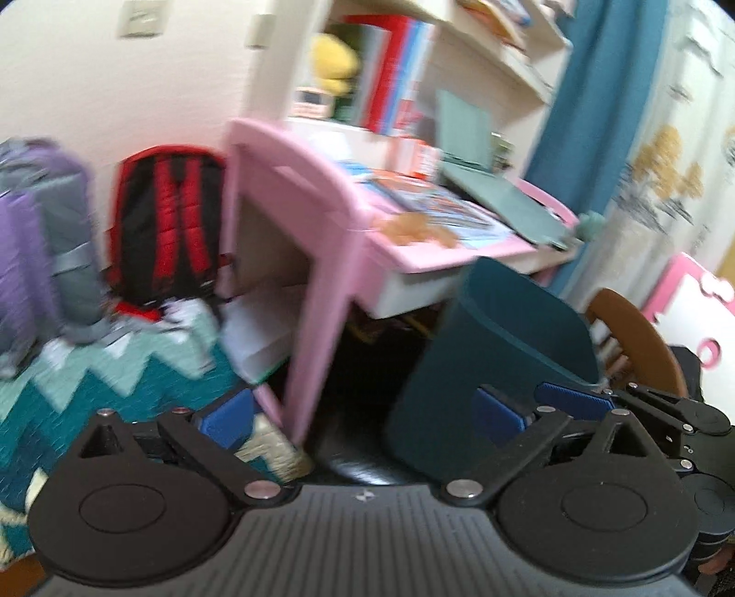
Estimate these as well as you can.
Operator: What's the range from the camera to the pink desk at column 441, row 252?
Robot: About 465 mm.
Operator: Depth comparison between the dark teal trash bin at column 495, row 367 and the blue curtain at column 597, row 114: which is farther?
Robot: The blue curtain is further.
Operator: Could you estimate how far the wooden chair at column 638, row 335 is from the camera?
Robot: I'd estimate 474 mm.
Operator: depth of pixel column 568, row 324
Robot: Its depth is about 485 mm.
